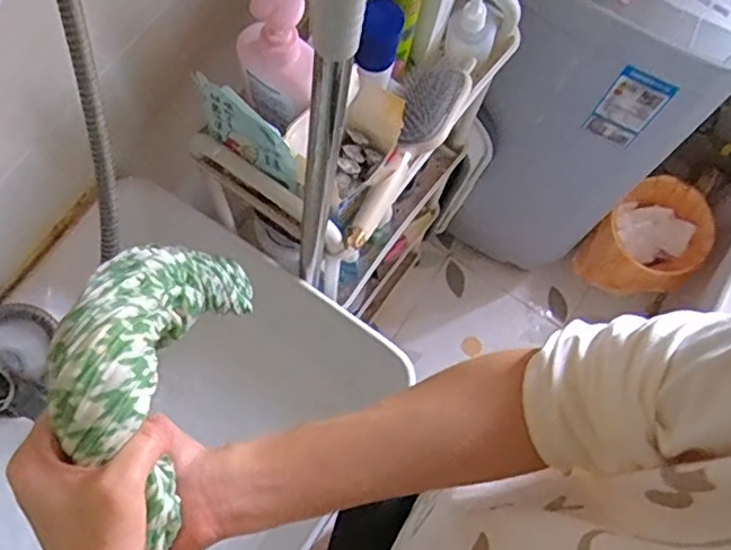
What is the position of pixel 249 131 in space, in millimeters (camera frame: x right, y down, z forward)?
(-96, -119, 541)

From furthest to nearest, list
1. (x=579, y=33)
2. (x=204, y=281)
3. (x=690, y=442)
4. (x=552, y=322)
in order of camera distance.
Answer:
(x=552, y=322) → (x=579, y=33) → (x=204, y=281) → (x=690, y=442)

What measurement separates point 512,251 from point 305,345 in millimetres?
683

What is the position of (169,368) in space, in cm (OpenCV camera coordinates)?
(-19.4, 9.3, 63.5)

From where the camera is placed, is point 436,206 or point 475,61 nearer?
point 475,61

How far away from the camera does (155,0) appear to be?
555 mm

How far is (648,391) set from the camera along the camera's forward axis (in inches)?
11.13

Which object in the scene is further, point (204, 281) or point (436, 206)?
point (436, 206)

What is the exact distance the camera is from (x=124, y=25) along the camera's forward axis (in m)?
0.54

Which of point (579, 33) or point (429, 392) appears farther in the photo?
point (579, 33)

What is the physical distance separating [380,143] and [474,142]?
365mm

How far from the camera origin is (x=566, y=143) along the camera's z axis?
0.89 meters

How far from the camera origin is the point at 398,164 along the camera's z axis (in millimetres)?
596

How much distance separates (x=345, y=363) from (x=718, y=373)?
0.39 meters

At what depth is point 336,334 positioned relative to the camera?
0.60m

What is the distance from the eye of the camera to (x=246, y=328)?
0.63 m

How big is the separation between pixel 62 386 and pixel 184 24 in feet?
1.34

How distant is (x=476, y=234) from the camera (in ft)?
4.00

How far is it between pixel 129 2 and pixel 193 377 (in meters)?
0.34

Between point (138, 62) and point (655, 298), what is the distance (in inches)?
37.77

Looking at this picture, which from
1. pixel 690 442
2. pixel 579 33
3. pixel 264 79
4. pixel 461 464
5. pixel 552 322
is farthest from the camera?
pixel 552 322

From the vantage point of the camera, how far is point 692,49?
2.170ft

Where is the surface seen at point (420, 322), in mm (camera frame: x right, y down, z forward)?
(108, 94, 1288)
